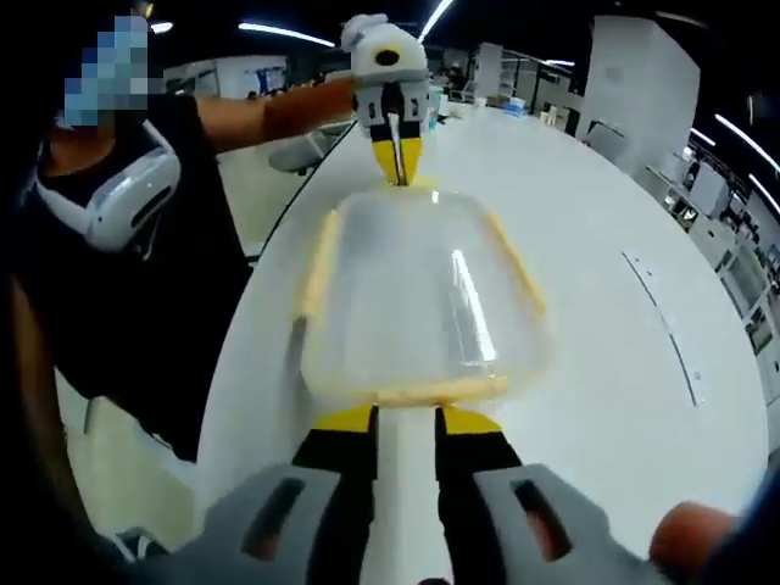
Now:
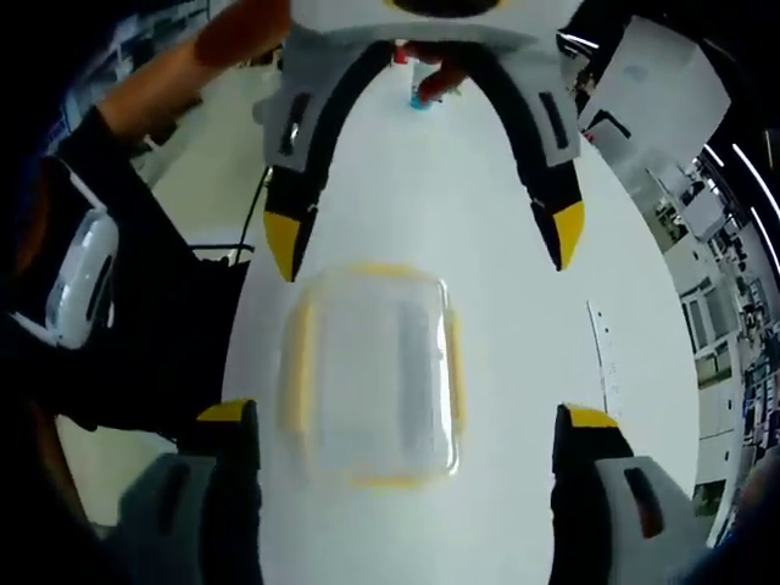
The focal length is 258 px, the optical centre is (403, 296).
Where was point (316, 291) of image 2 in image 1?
[340, 245]
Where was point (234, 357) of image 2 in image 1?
[244, 307]
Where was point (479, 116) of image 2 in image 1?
[480, 131]
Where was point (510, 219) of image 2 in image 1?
[525, 191]
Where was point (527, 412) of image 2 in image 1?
[597, 347]
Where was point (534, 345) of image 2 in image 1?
[581, 282]
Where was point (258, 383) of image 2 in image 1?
[267, 329]
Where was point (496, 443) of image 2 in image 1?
[573, 384]
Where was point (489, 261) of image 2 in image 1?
[513, 217]
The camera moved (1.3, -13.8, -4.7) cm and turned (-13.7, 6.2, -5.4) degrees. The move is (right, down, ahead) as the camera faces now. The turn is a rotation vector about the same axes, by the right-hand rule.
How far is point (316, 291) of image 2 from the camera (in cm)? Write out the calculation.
In image 1: (340, 245)
Lens distortion: small
With the camera's turn undone = (340, 245) rotated by (13.7, -6.2, 5.4) degrees = (311, 165)
Shift in y = 165 - 291 = -126 px
Pixels from centre = 165 - 296 = -131 px
Depth = (focal length × move down - pixels from centre × move ahead) / shift = (258 × (-13.8) - (-131) × (-4.7)) / (-126) = (-3560.4 - 615.7) / (-126) = -4176.1 / (-126) = 33.1 cm
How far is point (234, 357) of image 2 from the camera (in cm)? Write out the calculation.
In image 1: (244, 307)
Lens distortion: too large to triangulate
Depth ≈ 26.6 cm
